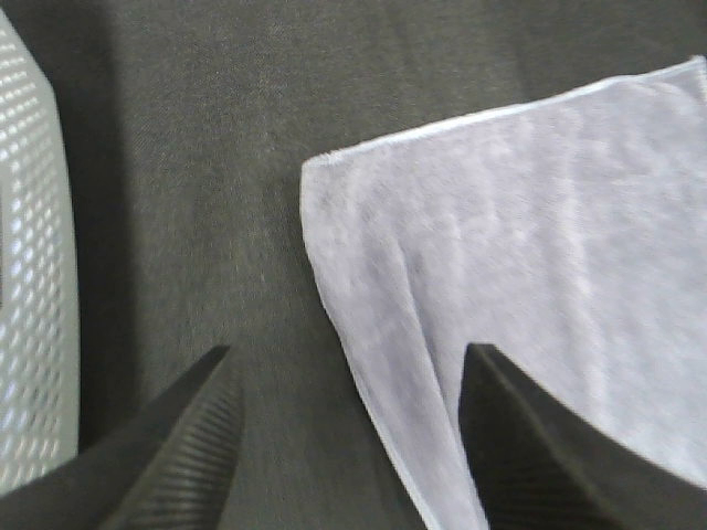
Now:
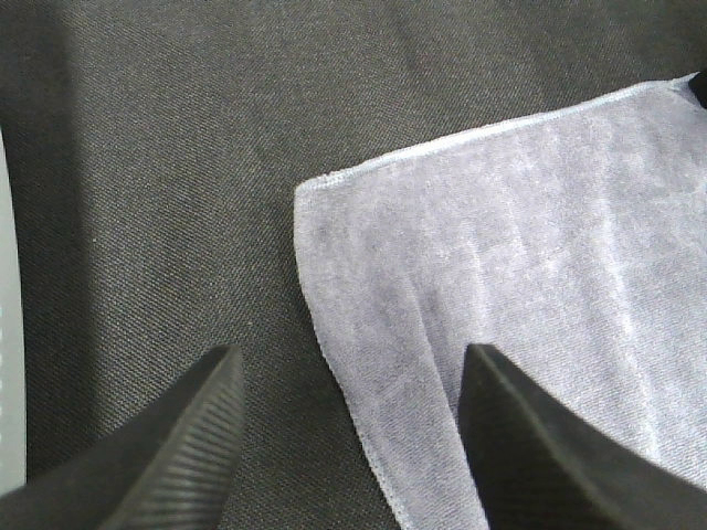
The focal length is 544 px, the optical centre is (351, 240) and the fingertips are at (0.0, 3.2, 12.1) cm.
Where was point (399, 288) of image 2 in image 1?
[388, 251]
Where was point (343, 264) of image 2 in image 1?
[341, 230]
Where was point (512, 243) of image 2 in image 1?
[487, 215]
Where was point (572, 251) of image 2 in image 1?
[539, 223]
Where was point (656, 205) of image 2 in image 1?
[617, 186]
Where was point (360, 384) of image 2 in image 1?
[353, 329]
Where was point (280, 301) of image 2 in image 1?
[288, 260]
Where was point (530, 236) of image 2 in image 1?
[504, 210]
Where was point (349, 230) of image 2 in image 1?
[348, 202]
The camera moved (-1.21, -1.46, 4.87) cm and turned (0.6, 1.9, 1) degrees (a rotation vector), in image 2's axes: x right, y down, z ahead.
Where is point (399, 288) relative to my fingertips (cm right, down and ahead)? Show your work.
Match in image 1: (388, 251)
Lens distortion: small
Without the rotation = (388, 251) rotated by (-0.6, -1.9, -1) degrees = (370, 256)
Shift in y = 256 − 288 = -32 px
Pixels from centre = 256 − 240 = 16 px
Depth = (focal length × move down − pixels from centre × move ahead) / shift = (544 × (-1.46) − 16 × 4.87) / (-32) = (-794.24 − 77.92) / (-32) = -872.16 / (-32) = 27.3 cm
Right of the camera = (x − centre x) × depth / focal length = (399 − 351) × 27.3 / 544 = 2.4 cm
Down from the camera = (y − centre y) × depth / focal length = (288 − 240) × 27.3 / 544 = 2.4 cm
Offset = (right, down, depth) − fingertips = (2.4, 2.4, 27.3) − (0.0, 3.2, 12.1) = (2.4, -0.8, 15.2) cm
Is that point where the fingertips would close? no
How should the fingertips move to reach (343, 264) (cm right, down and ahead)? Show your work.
Match in image 1: (341, 230)
Lens distortion: small
Without the rotation = (341, 230) rotated by (-0.6, -1.9, -1) degrees = (323, 236)
Shift in y = 236 − 264 = -28 px
Pixels from centre = 236 − 240 = -4 px
Depth = (focal length × move down − pixels from centre × move ahead) / shift = (544 × (-1.46) − (-4) × 4.87) / (-28) = (-794.24 − (-19.48)) / (-28) = -774.76 / (-28) = 27.7 cm
Right of the camera = (x − centre x) × depth / focal length = (343 − 351) × 27.7 / 544 = -0.4 cm
Down from the camera = (y − centre y) × depth / focal length = (264 − 240) × 27.7 / 544 = 1.2 cm
Offset = (right, down, depth) − fingertips = (-0.4, 1.2, 27.7) − (0.0, 3.2, 12.1) = (-0.4, -2.0, 15.6) cm
Is that point where the fingertips would close? no
